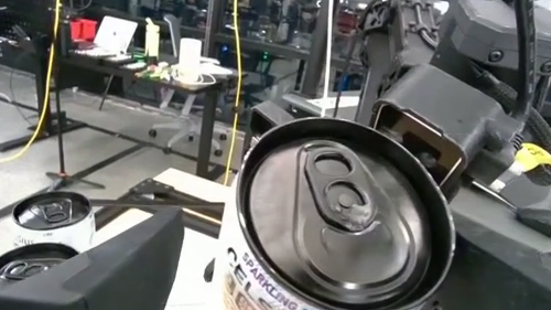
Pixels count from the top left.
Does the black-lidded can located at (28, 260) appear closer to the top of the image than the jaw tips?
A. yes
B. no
B. no
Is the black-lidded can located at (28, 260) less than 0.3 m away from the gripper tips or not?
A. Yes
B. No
A. Yes
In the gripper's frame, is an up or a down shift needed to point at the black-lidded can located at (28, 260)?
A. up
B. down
B. down
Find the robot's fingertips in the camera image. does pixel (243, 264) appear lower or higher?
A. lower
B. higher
A. lower
